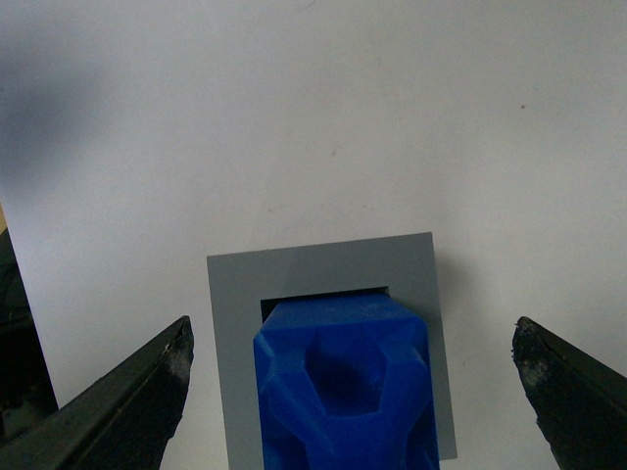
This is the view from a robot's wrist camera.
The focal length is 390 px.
Measured from the camera, the spot at pixel 526,147 sits behind the spot at pixel 304,286 by 0.087 m.
The spot at pixel 395,183 is at a depth of 0.237 m.
Of the spot at pixel 571,379 and the spot at pixel 216,217, the camera is closer to the spot at pixel 571,379.
Relative to the camera, the spot at pixel 183,232 sits at a depth of 0.235 m.
The depth of the spot at pixel 150,423 is 0.078 m.
Measured point to point, the spot at pixel 526,147 and the spot at pixel 216,217 are 0.196 m apart.
